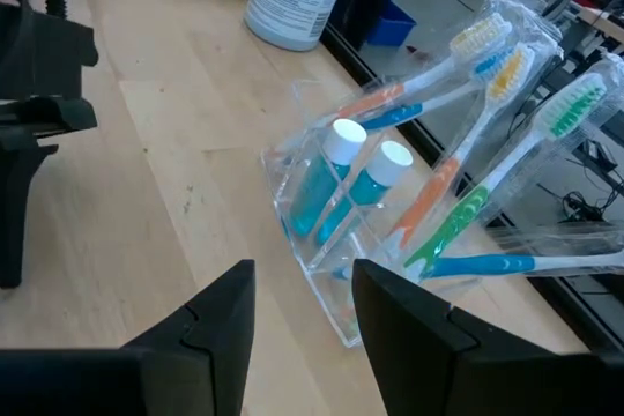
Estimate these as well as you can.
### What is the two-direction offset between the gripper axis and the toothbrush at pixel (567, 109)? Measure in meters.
Right by 0.121 m and up by 0.040 m

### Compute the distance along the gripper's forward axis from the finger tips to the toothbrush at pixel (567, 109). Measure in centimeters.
About 7.1 cm

